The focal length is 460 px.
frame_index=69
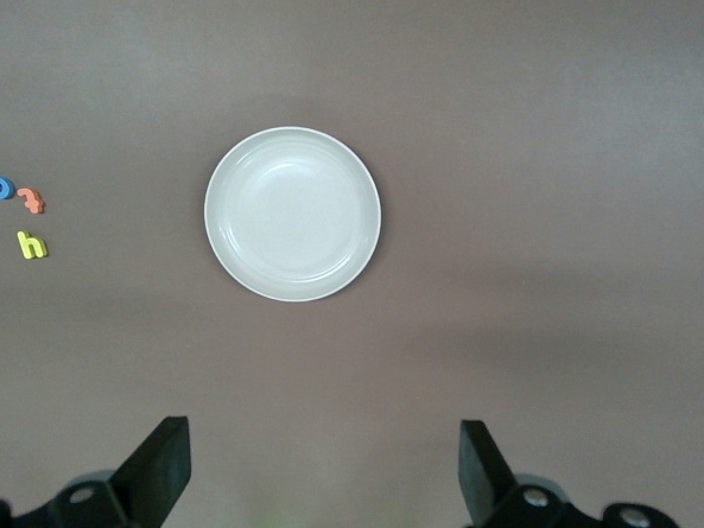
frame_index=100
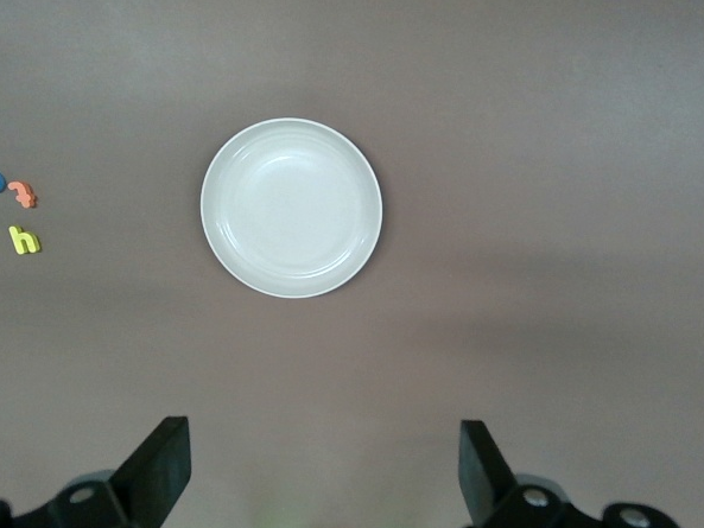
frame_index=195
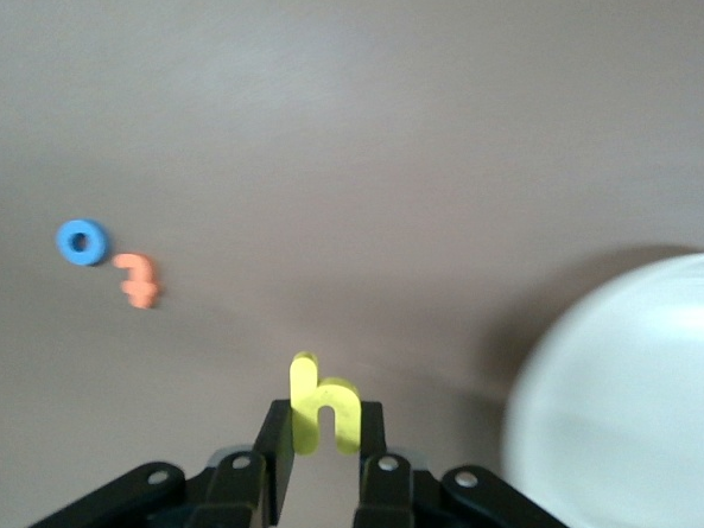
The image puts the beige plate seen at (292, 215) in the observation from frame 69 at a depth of fifty-four centimetres.
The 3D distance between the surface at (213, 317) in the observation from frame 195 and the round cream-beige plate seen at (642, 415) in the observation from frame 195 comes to twenty-four centimetres.
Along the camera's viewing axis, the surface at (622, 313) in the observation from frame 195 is twenty-three centimetres out.
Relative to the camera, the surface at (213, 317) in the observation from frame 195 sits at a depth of twenty-six centimetres.
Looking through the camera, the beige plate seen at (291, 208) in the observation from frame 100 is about fifty-two centimetres away.
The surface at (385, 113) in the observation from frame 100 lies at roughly fifty centimetres from the camera.
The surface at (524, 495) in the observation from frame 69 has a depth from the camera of ten centimetres.
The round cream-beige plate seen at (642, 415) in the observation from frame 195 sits twenty-five centimetres from the camera.
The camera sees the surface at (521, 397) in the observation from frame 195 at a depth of twenty-three centimetres.
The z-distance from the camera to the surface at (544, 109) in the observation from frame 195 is twenty-three centimetres.
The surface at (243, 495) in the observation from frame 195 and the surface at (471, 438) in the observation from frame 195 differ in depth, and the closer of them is the surface at (243, 495) in the observation from frame 195.
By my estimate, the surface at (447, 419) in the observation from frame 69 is sixty centimetres from the camera.
